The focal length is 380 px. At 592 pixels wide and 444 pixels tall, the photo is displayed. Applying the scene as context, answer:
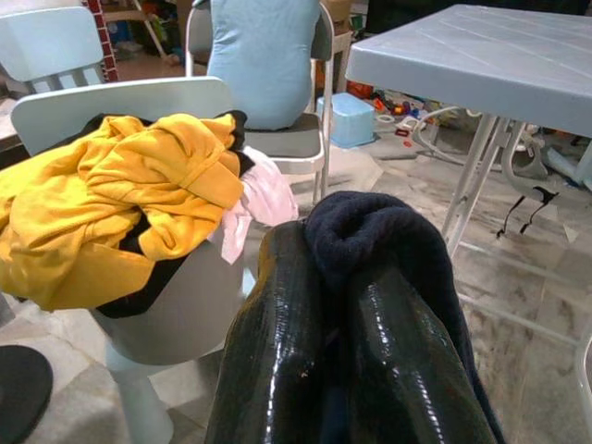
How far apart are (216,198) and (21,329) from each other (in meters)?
0.90

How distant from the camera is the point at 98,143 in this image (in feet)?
1.47

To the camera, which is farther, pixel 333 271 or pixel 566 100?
pixel 566 100

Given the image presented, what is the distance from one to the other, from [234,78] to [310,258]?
1056 millimetres

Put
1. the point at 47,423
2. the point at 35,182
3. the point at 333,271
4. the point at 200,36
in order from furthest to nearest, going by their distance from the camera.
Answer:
the point at 200,36 → the point at 47,423 → the point at 35,182 → the point at 333,271

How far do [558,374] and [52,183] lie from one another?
1.16 meters

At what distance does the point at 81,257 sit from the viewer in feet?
1.22

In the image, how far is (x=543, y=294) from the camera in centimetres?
116.8

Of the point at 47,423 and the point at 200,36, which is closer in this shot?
the point at 47,423

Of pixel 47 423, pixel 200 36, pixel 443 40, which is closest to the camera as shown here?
pixel 443 40

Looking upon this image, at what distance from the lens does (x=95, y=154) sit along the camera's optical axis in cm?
44.6

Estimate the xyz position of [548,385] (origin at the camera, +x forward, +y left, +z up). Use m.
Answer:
(0.934, -0.608, -0.406)

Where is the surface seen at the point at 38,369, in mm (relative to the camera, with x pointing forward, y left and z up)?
(888, 626, -351)

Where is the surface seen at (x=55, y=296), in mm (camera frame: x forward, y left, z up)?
(366, 241, -73)

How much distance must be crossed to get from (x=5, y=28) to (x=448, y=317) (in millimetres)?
1547

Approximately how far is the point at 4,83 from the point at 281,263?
5.044 ft

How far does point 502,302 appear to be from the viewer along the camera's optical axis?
113.7 centimetres

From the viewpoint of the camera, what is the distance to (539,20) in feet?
2.74

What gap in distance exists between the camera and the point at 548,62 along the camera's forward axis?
0.51 metres

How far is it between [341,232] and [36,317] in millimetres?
1225

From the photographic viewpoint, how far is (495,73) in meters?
0.45

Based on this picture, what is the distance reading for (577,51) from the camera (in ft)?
1.92
